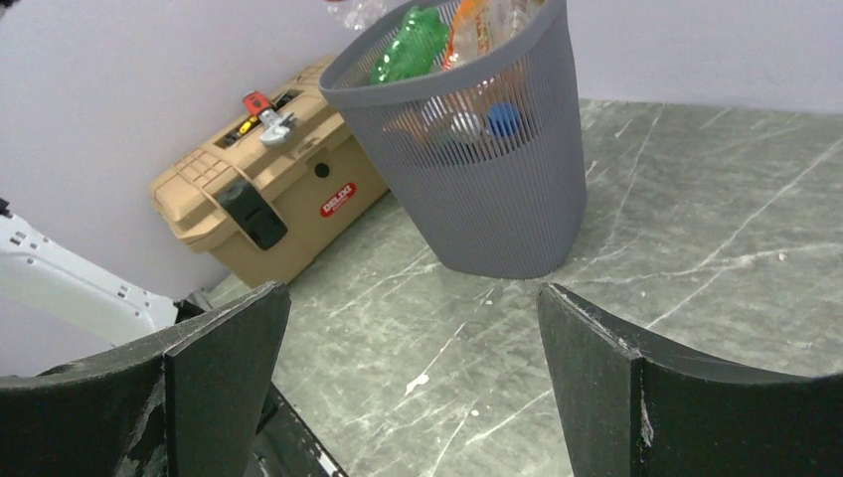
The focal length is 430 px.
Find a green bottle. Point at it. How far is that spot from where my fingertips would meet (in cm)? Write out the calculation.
Where the fingertips would meet: pixel (412, 290), depth ≈ 14.9 cm
Green bottle: pixel (420, 42), depth ≈ 52.1 cm
Ahead = object depth - fingertip depth = 52.1 - 14.9 = 37.2 cm
Right of the fingertips ≈ -0.6 cm
Down from the fingertips ≈ -25.4 cm
Distance = sqrt(ahead^2 + right^2 + down^2) = sqrt(37.2^2 + (-0.6)^2 + (-25.4)^2) = 45.0 cm
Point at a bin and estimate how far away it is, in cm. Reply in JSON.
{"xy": [484, 179], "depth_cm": 43.9}
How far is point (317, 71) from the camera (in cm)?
79.4
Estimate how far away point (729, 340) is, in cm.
40.9
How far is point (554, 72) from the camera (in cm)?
40.5
